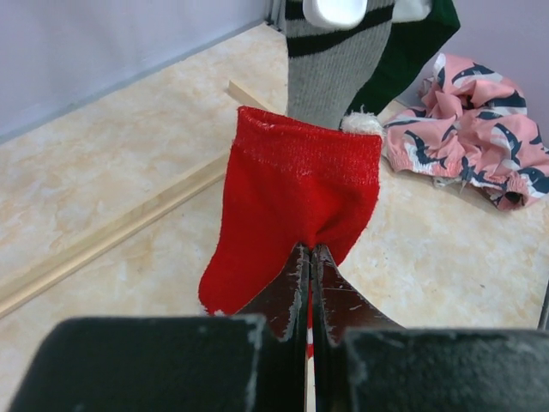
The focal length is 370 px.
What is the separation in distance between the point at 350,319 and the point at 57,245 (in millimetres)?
449

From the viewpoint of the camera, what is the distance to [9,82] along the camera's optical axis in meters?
0.515

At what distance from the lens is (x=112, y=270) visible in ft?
1.416

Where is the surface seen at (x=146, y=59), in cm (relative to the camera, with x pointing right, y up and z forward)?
(-21.8, 25.1, 65.6)

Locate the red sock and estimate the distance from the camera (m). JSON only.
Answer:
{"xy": [297, 194], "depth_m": 0.134}

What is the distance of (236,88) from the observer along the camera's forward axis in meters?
0.647

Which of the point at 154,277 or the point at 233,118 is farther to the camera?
the point at 233,118

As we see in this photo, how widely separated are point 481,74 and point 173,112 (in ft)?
1.687

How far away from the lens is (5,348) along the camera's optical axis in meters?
0.373

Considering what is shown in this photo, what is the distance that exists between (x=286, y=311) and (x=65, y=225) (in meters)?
0.448

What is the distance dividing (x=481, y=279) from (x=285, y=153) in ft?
1.556

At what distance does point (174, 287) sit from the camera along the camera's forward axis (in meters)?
0.430

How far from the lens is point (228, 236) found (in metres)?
0.170

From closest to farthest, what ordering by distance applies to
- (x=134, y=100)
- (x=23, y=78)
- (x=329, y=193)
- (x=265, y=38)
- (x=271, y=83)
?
(x=329, y=193), (x=23, y=78), (x=134, y=100), (x=271, y=83), (x=265, y=38)

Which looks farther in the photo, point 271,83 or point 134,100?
point 271,83

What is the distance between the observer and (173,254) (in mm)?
453

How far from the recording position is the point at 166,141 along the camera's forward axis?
56.0 cm

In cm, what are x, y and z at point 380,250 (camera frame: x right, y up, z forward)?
(14.6, -6.1, 49.8)
